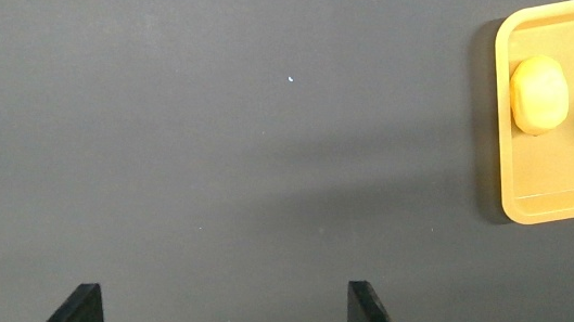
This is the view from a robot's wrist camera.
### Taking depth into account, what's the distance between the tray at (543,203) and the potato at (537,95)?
15.4 cm

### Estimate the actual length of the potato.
9.1 cm

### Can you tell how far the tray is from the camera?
53.5 cm

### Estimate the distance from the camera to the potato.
47.0 cm

